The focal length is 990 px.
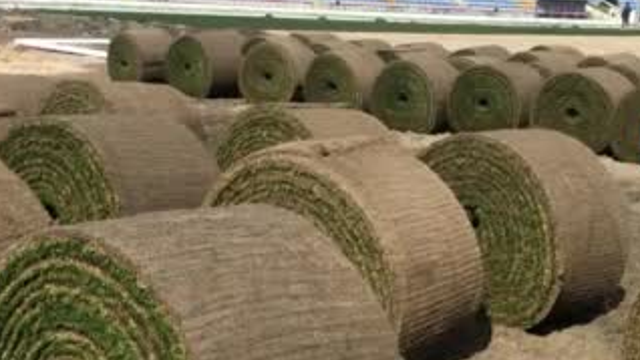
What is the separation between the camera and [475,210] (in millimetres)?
6268

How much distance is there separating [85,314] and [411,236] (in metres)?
1.97

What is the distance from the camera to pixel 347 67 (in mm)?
14088

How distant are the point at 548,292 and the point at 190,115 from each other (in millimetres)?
4040

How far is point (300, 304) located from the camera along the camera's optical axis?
11.5 feet

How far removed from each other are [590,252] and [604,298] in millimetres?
456

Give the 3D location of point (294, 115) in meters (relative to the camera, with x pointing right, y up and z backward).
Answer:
(-0.18, 0.47, -7.35)

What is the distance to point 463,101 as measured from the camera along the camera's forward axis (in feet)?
42.3

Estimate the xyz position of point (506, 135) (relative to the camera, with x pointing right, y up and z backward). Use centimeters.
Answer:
(119, 28, -628)

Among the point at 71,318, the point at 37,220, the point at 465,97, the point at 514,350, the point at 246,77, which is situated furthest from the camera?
the point at 246,77

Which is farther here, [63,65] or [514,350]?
[63,65]

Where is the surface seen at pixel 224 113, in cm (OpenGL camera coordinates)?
(-125, 87, -1335)

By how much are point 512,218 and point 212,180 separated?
1.87 metres

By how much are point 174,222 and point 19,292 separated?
1.99 ft

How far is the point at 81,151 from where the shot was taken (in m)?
5.90

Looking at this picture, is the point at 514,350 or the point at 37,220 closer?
the point at 37,220

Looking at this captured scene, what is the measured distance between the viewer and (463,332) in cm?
578

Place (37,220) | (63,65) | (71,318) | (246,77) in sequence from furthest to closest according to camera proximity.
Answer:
(63,65) > (246,77) > (37,220) > (71,318)

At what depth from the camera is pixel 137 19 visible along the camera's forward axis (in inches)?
1405

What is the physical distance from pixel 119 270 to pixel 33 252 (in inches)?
17.5

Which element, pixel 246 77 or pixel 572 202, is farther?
pixel 246 77

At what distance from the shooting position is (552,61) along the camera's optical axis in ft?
44.9

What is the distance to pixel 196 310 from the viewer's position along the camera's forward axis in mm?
3246
